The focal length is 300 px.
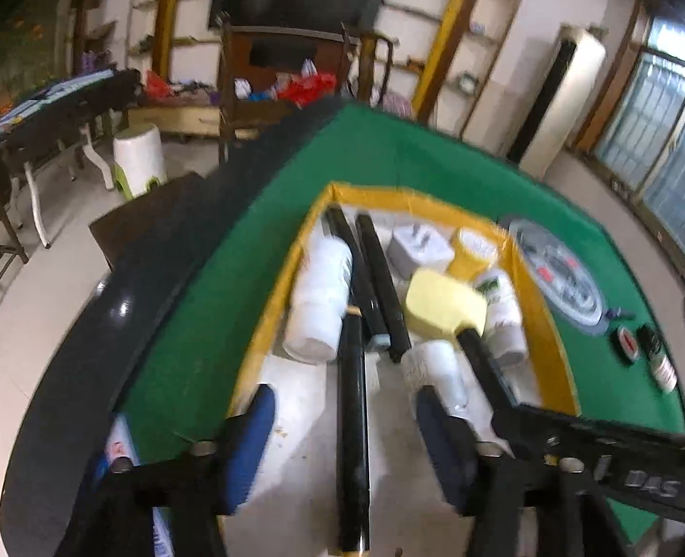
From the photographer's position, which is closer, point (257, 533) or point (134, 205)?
point (257, 533)

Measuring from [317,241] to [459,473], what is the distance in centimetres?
15.5

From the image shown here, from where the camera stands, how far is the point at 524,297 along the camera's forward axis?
0.715 feet

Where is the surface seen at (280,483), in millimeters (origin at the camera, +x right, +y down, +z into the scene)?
(-29, 93, 110)

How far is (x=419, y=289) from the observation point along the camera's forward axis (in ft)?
0.661

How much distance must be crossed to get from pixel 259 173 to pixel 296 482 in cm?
28.5

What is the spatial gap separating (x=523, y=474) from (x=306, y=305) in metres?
0.128

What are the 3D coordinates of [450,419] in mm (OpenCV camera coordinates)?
(36, 45, 85)

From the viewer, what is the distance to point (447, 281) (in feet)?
0.689

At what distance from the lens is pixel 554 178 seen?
1.688 m

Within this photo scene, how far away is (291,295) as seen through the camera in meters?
0.169

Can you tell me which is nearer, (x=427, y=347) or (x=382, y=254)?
(x=427, y=347)

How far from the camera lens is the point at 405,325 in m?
0.184

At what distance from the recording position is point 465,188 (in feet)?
1.367

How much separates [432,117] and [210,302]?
2.266m

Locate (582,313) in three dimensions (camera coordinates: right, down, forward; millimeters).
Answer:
(309, 35, 289)

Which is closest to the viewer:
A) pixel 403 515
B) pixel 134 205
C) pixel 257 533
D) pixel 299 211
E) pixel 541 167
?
pixel 257 533

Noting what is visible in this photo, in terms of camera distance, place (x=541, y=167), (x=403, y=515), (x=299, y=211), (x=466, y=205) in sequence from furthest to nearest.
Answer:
(x=541, y=167), (x=466, y=205), (x=299, y=211), (x=403, y=515)

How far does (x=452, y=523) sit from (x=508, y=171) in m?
0.707

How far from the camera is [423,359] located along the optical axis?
152mm

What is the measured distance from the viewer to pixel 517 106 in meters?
1.719

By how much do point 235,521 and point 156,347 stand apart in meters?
0.105

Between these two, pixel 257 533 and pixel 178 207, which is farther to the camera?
pixel 178 207
